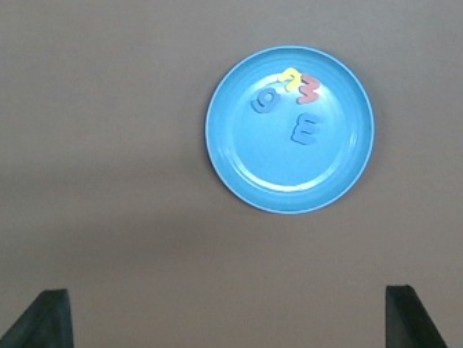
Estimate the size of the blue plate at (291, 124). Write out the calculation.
Actual size ≈ 19.7 cm
Edges: (289, 46), (289, 213)
Size in pixels = 213 − 46 = 167 px
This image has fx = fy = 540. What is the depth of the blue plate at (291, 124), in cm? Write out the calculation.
Depth = focal length × actual size / size in pixels = 540 × 19.7 / 167 = 63.7 cm
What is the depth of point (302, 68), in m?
0.64
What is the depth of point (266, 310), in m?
0.66
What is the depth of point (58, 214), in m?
0.64
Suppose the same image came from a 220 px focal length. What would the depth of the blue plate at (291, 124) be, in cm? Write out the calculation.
Depth = focal length × actual size / size in pixels = 220 × 19.7 / 167 = 26.0 cm
